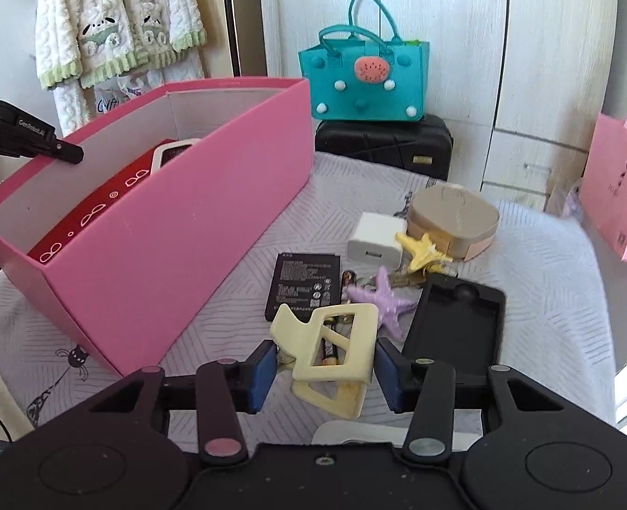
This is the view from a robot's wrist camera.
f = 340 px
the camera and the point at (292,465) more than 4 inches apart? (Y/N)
N.
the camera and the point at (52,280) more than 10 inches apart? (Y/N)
N.
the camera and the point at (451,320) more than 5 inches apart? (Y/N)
Y.
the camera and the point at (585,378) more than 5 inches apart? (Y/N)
Y.
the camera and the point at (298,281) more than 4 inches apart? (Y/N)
Y.
